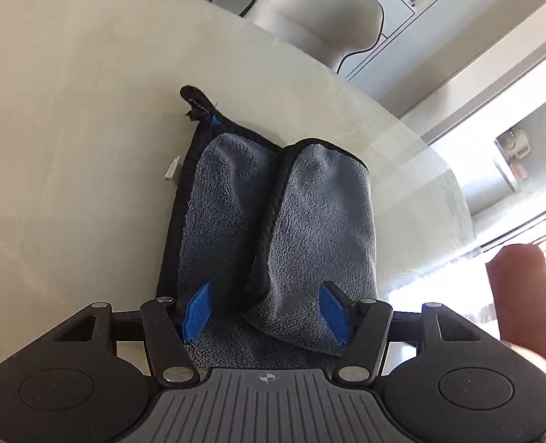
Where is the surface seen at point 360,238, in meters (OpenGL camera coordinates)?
(0.064, -0.012, -0.215)

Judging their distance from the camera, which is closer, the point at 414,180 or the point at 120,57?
the point at 120,57

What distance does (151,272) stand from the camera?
0.159 metres

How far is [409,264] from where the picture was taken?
323mm

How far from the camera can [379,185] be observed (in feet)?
1.168

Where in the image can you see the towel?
[277, 234]

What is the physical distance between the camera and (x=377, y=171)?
1.212 ft

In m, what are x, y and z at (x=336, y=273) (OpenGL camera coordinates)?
(0.042, -0.035, -0.196)

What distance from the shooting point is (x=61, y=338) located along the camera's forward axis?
0.064 metres

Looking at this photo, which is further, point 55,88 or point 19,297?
point 55,88

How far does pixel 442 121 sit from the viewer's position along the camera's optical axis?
1.136 metres

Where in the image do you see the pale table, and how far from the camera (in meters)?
[45, 114], 0.151 meters

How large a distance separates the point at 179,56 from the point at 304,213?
197 millimetres

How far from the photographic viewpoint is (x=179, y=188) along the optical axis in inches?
6.93

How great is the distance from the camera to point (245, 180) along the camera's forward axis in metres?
0.210

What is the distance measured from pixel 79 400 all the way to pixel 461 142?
148.7 cm

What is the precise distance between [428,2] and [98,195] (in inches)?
51.09

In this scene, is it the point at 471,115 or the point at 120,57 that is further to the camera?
the point at 471,115

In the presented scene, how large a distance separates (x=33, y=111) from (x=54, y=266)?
11.2cm
